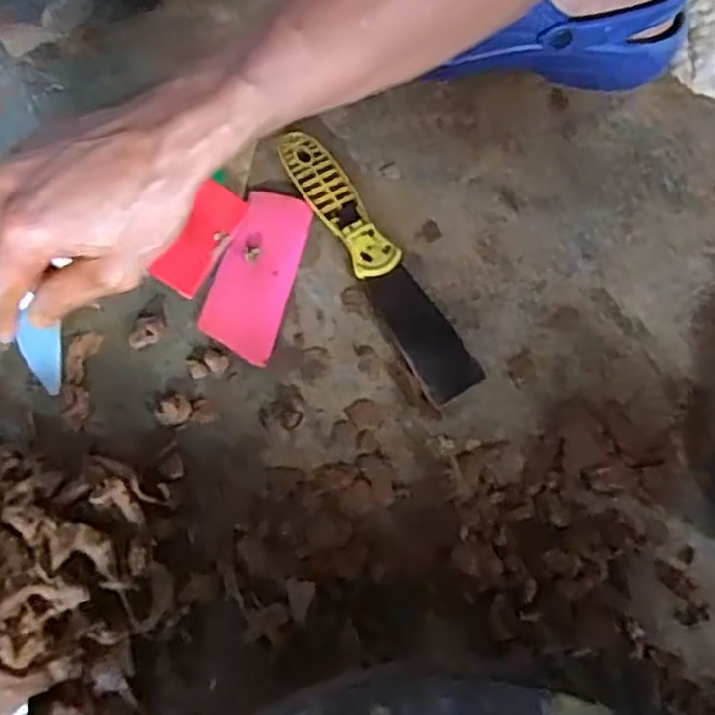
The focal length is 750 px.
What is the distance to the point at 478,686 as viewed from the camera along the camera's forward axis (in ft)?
1.07

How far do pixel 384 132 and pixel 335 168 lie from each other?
4.8cm

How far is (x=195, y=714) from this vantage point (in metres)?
0.39

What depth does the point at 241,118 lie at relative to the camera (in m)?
0.34

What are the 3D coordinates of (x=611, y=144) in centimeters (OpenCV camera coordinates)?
(17.1, -14.9, 50.9)

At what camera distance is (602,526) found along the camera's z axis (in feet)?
1.43

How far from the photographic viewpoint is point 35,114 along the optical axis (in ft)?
1.55

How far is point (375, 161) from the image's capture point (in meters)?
0.49

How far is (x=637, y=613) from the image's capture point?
430 millimetres

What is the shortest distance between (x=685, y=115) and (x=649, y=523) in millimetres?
284

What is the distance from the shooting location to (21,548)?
0.37 metres

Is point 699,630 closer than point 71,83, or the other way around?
point 699,630

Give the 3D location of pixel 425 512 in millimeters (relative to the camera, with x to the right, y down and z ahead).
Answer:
(34, 76, 424)

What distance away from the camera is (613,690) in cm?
41.6

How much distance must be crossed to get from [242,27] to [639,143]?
0.29 metres

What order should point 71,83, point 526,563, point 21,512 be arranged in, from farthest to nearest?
1. point 71,83
2. point 526,563
3. point 21,512

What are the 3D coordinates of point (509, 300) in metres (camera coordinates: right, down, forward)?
(0.091, -0.041, 0.472)

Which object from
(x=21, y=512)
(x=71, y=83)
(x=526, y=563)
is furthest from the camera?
(x=71, y=83)

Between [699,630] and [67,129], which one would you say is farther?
[699,630]

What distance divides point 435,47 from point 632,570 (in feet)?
0.95

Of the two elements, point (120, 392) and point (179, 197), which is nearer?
point (179, 197)

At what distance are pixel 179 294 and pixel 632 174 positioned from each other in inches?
12.11

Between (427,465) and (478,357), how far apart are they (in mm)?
71
